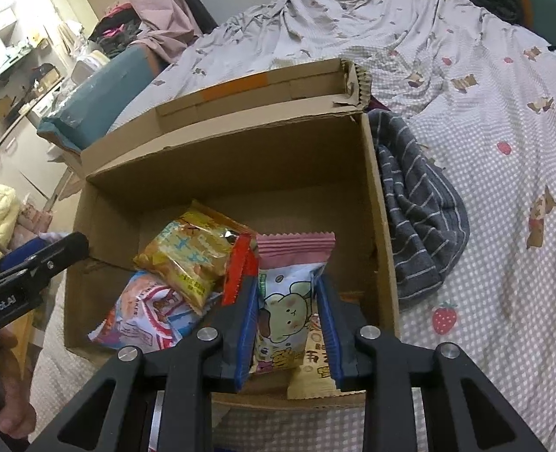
1. closest to cam between the point at (78,325) and the point at (145,34)? Answer in JSON.
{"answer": "point at (78,325)"}
2. How far does the point at (170,14) lie from the point of view of this shot, in mm? Answer in JSON.
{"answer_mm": 703}
3. Quick one: depth of the point at (386,176), in mm? Answer in JSON.
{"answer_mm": 237}
4. distance from camera to the point at (217,330), in mm? Answer in JSON.
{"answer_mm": 79}
5. Where along the depth axis is the point at (89,142), counting from the camera, in mm? Answer in JSON.
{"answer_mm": 462}
6. If you measured straight from the point at (218,181) to the point at (386,176) with a ruler, what would you get, in mm? Answer in JSON.
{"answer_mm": 162}
7. how far the point at (217,330) from the point at (78,325)
Give it in mm. Answer in JSON.
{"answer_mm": 225}
